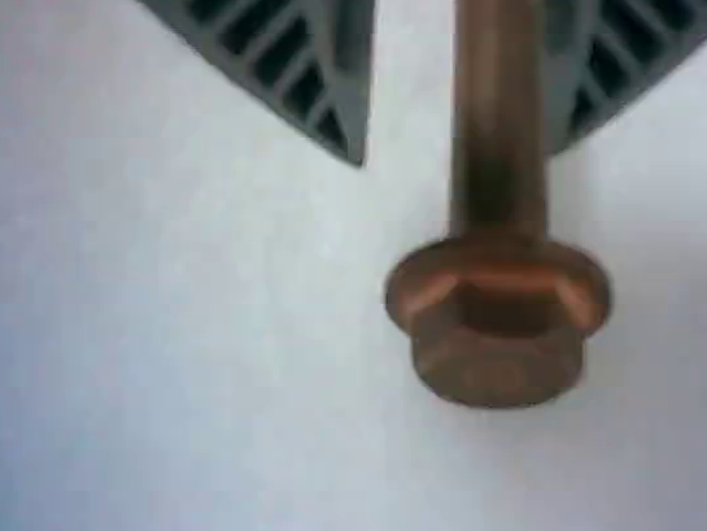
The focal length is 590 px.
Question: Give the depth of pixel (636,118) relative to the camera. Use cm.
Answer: Around 12.2 centimeters.

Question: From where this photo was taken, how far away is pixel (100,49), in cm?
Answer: Around 11.6 centimeters.

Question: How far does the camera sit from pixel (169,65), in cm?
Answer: Around 11.7 centimeters.

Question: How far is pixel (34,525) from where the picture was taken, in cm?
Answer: Around 18.8 centimeters.

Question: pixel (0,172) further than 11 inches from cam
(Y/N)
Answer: N.

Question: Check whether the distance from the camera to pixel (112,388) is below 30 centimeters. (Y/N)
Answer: Y.

